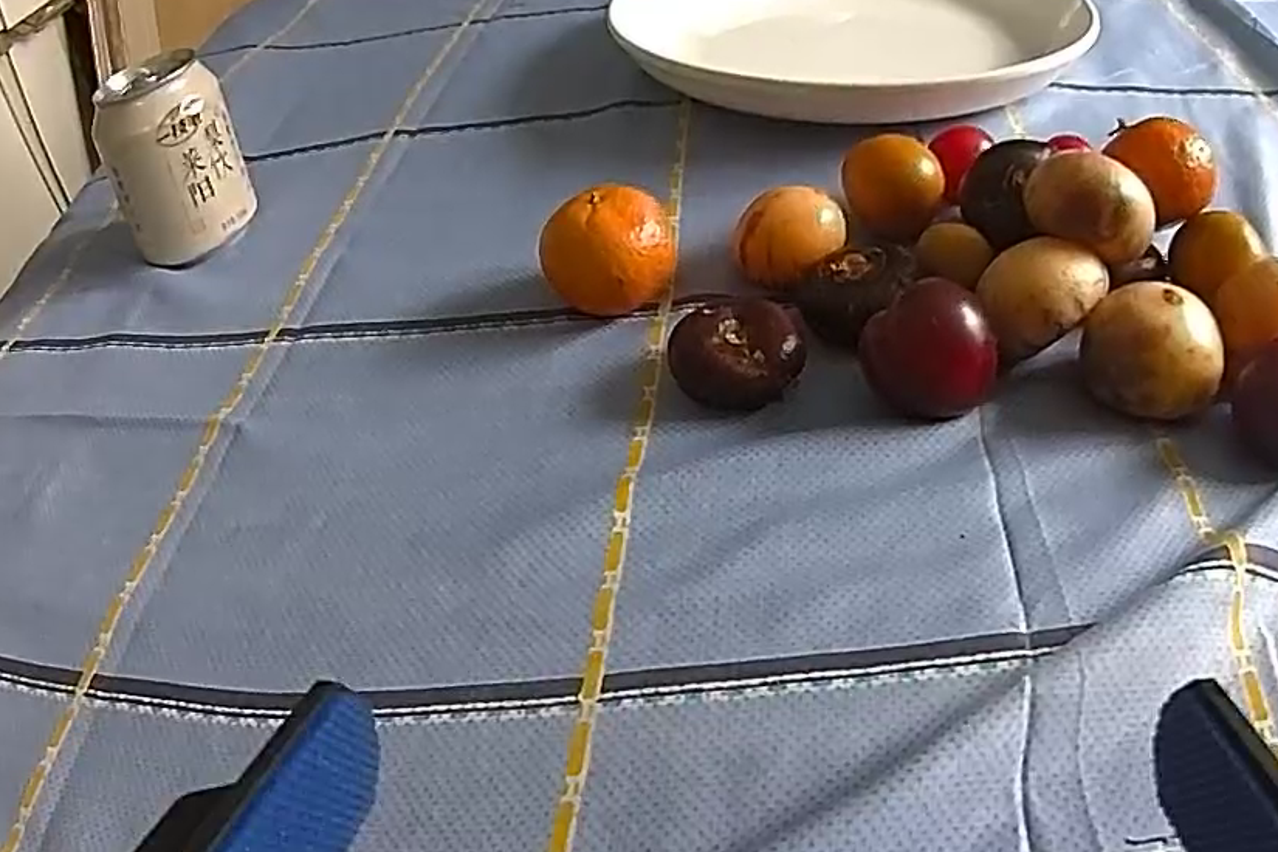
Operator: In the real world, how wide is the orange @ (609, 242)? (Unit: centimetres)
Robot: My estimate is 4.7 cm.
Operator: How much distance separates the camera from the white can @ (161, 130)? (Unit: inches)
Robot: Estimated at 13.4 in.
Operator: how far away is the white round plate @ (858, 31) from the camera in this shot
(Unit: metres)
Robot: The depth is 0.501 m.
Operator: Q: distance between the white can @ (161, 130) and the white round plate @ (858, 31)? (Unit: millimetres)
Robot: ~365 mm
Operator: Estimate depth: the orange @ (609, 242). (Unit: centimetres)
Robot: It's about 31.0 cm away.
